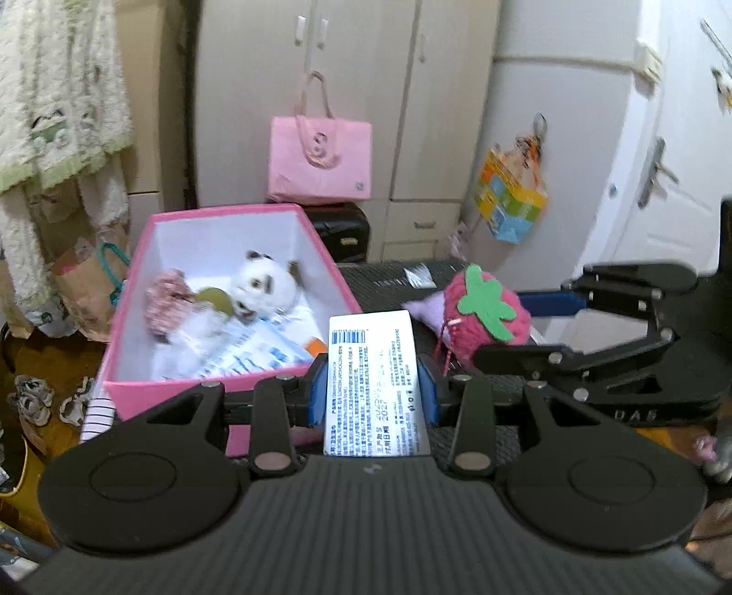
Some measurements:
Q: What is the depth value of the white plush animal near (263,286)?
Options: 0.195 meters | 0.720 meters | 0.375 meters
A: 0.375 meters
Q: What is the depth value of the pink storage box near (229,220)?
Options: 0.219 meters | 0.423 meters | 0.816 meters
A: 0.423 meters
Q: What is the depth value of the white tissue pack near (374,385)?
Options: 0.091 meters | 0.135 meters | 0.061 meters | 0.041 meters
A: 0.135 meters
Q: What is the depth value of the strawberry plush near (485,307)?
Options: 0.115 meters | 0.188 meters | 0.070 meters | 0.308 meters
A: 0.188 meters
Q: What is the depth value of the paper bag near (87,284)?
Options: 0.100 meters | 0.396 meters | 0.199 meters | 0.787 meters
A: 0.787 meters
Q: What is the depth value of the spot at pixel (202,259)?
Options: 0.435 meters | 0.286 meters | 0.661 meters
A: 0.435 meters
